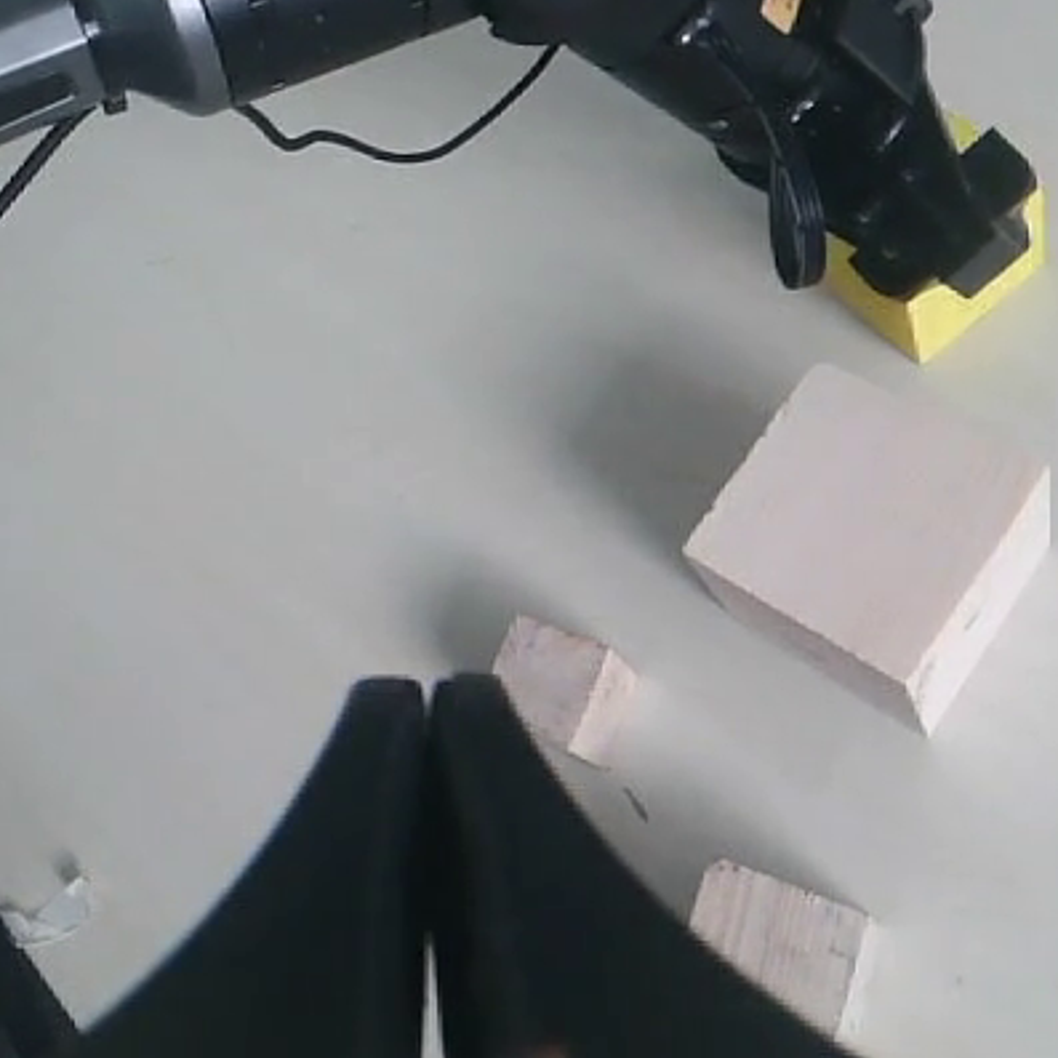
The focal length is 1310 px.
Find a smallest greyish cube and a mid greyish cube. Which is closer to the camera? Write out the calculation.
Smallest greyish cube: pixel (566, 683), depth ≈ 47.6 cm
Mid greyish cube: pixel (784, 942), depth ≈ 40.4 cm
Comparison: 40.4 < 47.6
Closer to the camera: mid greyish cube
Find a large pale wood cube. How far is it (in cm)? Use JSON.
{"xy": [867, 539], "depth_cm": 41.0}
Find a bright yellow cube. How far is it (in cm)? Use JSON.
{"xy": [952, 294], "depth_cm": 47.7}
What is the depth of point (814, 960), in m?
0.399
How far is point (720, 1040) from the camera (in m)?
0.065
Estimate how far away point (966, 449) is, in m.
0.409
